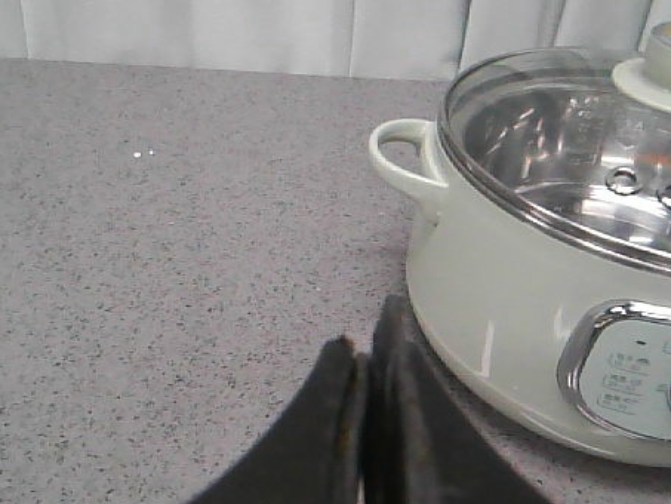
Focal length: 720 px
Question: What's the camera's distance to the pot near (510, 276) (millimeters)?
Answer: 327

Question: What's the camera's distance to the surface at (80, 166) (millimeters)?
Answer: 578

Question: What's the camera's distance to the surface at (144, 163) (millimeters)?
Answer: 588

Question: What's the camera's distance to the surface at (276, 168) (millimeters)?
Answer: 594

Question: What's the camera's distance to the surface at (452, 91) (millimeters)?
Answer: 399

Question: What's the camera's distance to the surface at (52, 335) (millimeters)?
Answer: 428

